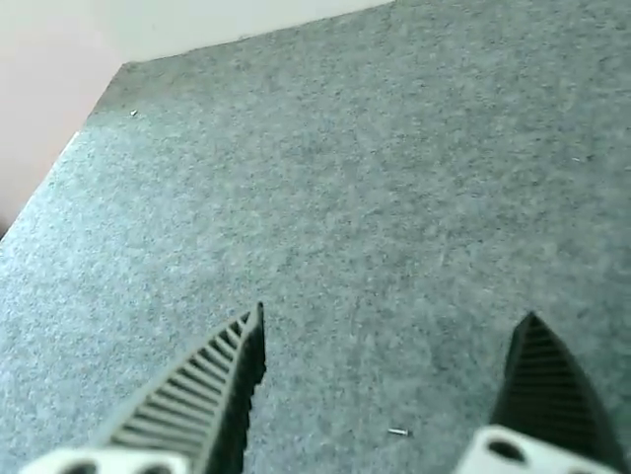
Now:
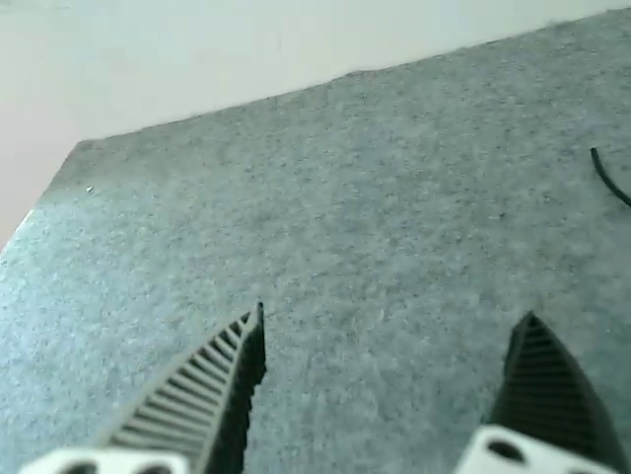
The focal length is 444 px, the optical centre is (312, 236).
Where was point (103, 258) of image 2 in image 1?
[147, 183]
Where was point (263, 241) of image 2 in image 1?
[313, 174]
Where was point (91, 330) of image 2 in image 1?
[134, 255]
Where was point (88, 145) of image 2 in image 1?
[133, 67]
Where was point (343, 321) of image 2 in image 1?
[397, 263]
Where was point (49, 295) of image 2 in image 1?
[94, 218]
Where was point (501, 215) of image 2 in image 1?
[589, 157]
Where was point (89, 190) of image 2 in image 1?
[133, 113]
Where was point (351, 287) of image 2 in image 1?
[408, 228]
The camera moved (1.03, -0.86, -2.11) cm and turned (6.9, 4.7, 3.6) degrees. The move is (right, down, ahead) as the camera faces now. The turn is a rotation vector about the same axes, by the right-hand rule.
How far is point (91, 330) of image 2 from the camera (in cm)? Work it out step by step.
Same point in image 1: (134, 255)
Lens distortion: small
Without the rotation = (134, 255) rotated by (-6.9, -4.7, -3.6) degrees = (91, 324)
Shift in y = 324 - 330 = -6 px, too small to triangulate
Estimated depth ≈ 34.6 cm
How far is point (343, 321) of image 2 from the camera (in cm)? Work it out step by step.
Same point in image 1: (397, 263)
Lens distortion: small
Without the rotation = (397, 263) rotated by (-6.9, -4.7, -3.6) degrees = (364, 312)
Shift in x = 364 - 343 = 21 px
Pixels from centre = 364 - 312 = 52 px
Depth = (focal length · move right - pixels from centre · move ahead) / shift = (444 · 1.03 - 52 · (-2.11)) / 21 = (457.32 - (-109.72)) / 21 = 567.04 / 21 = 27.0 cm
